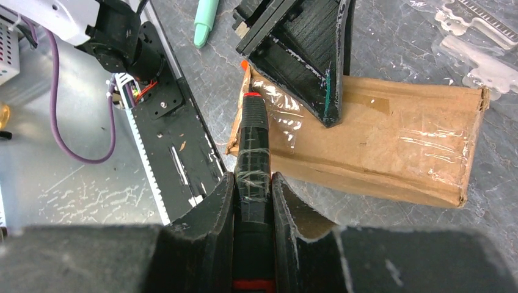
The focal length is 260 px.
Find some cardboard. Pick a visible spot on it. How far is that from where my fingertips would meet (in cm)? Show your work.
Where the fingertips would meet: pixel (254, 177), depth ≈ 15.0 cm
Cardboard: pixel (394, 155), depth ≈ 17.4 cm
Forward = object depth - fingertip depth = 17.4 - 15.0 = 2.4 cm
Right of the fingertips ≈ 9.2 cm
Down from the fingertips ≈ -1.1 cm
Total distance = sqrt(forward^2 + right^2 + down^2) = sqrt(2.4^2 + 9.2^2 + (-1.1)^2) = 9.6 cm
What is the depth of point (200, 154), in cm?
42.9
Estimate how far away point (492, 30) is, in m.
0.34
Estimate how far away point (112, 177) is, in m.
0.47
